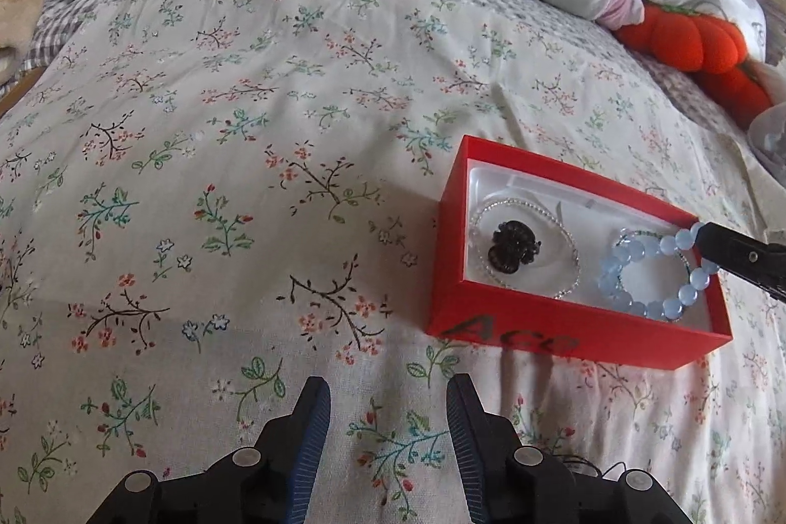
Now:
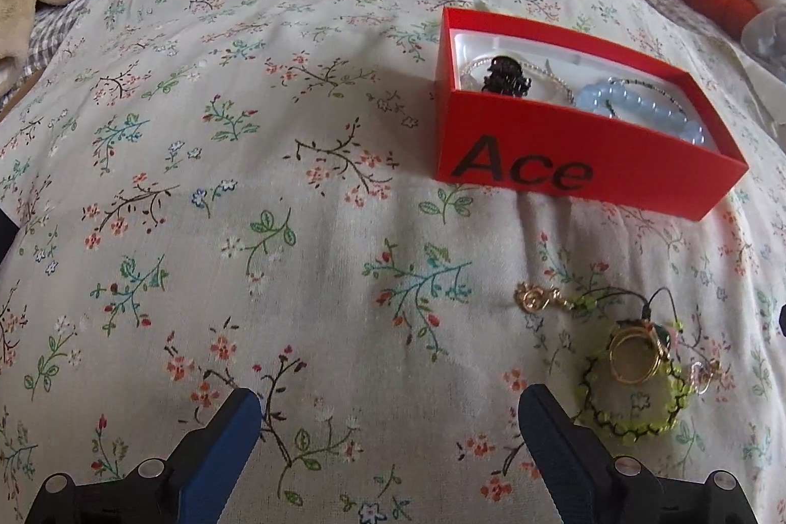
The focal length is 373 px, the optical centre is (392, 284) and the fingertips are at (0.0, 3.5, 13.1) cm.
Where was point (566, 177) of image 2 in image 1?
[552, 344]
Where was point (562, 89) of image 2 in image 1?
[569, 246]
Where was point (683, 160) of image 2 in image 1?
[669, 337]
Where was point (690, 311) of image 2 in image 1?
[642, 465]
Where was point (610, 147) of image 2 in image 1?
[602, 329]
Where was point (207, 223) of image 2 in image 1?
[197, 358]
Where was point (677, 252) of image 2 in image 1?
[642, 409]
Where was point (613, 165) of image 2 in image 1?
[599, 340]
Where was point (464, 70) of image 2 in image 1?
[474, 217]
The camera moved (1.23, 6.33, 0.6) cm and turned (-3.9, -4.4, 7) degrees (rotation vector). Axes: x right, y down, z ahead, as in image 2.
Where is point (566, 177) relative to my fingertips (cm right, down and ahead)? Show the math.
Same point in image 1: (552, 344)
Lens distortion: too large to triangulate
Estimated depth ≈ 17.1 cm
Right of the camera ≈ 8.9 cm
Down from the camera ≈ -5.5 cm
From the fingertips = (right, down, depth) - fingertips = (8.9, -5.5, 17.1) - (0.0, 3.5, 13.1) = (8.9, -9.0, 4.0) cm
Between the fingers? no
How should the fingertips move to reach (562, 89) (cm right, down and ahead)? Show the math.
Same point in image 1: (569, 246)
Lens distortion: too large to triangulate
Estimated depth ≈ 17.2 cm
Right of the camera ≈ 9.5 cm
Down from the camera ≈ -10.9 cm
From the fingertips = (right, down, depth) - fingertips = (9.5, -10.9, 17.2) - (0.0, 3.5, 13.1) = (9.5, -14.4, 4.1) cm
Between the fingers? no
